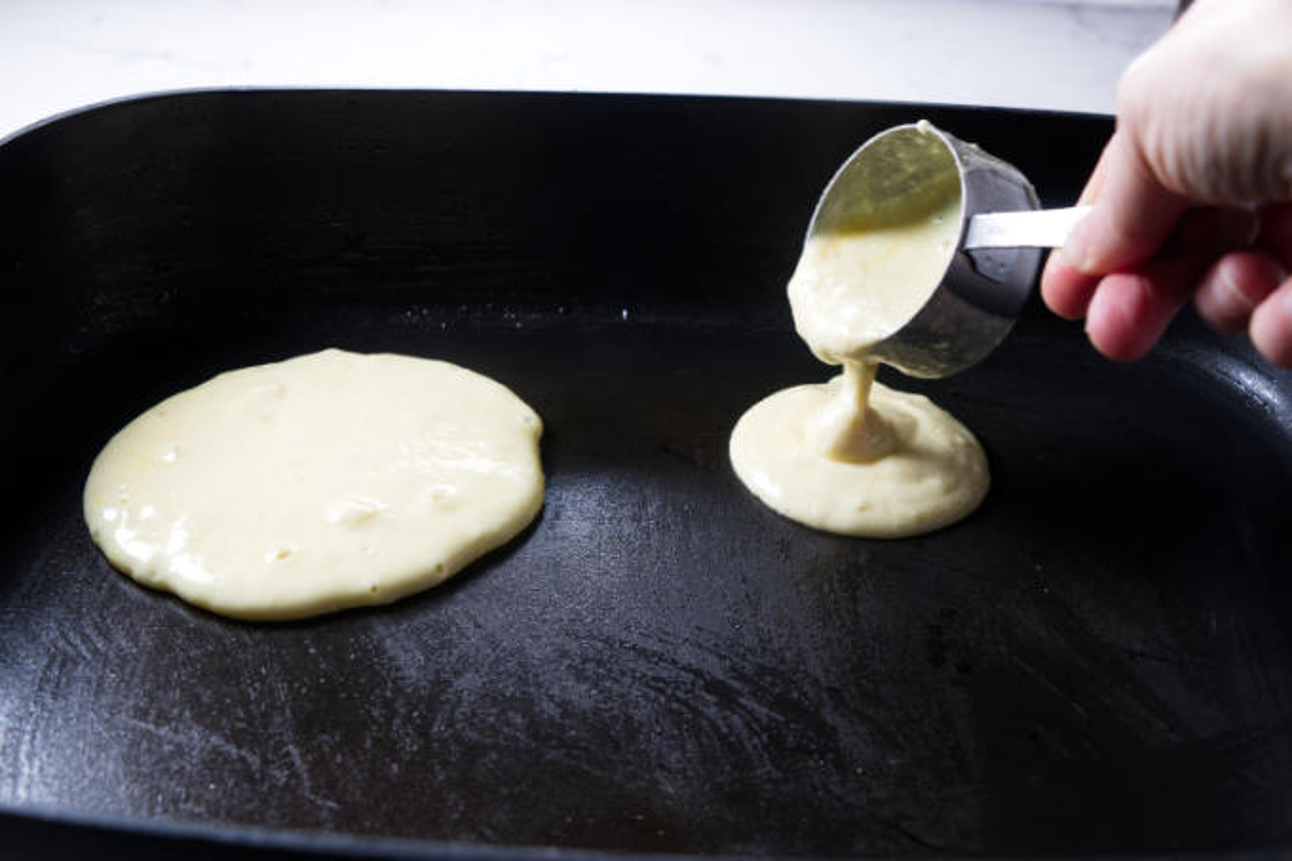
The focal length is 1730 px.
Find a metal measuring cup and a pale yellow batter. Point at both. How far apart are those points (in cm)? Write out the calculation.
Metal measuring cup: pixel (979, 244), depth ≈ 40.0 cm
Pale yellow batter: pixel (316, 483), depth ≈ 43.9 cm
Difference across the image ≈ 17.0 cm
Depth difference = 43.9 - 40.0 = 3.9 cm
Distance = sqrt(difference across the image^2 + depth difference^2) = sqrt(17.0^2 + 3.9^2) = 17.4 cm
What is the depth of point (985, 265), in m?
0.41
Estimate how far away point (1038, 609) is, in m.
0.42
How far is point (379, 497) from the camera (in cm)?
43.6
